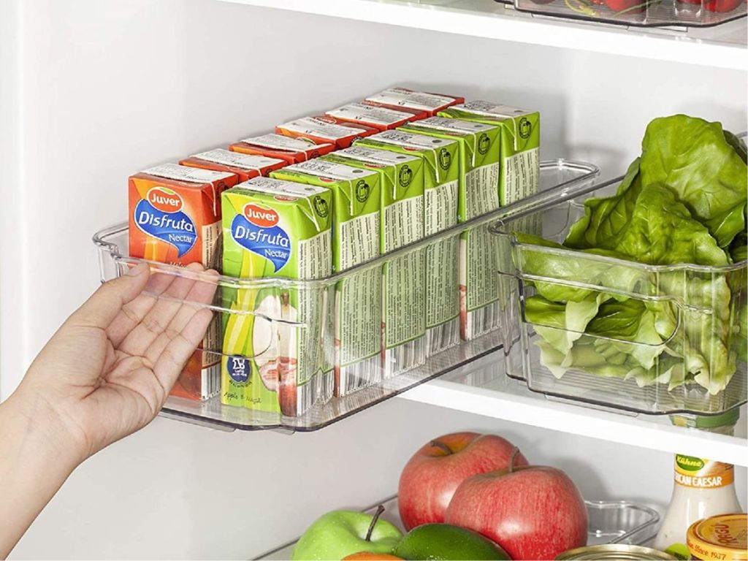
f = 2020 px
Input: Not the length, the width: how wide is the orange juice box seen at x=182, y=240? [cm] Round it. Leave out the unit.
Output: 5
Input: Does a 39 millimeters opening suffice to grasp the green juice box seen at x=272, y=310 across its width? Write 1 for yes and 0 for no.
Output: 0
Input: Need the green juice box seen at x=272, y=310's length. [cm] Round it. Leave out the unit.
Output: 11
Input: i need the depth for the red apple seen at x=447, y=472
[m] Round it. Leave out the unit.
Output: 1.21
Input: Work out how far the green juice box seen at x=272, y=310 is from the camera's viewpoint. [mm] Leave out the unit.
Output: 989
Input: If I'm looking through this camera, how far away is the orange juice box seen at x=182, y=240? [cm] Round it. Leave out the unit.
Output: 102
